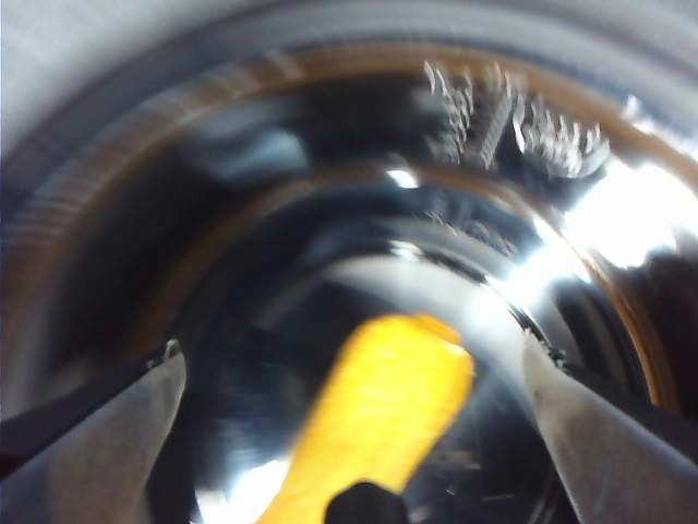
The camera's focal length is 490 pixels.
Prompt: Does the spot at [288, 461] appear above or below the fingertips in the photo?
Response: below

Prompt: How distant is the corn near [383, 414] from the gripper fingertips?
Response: 2.5 centimetres

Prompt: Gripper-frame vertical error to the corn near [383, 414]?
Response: 2.4 centimetres down

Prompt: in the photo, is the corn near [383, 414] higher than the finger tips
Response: no

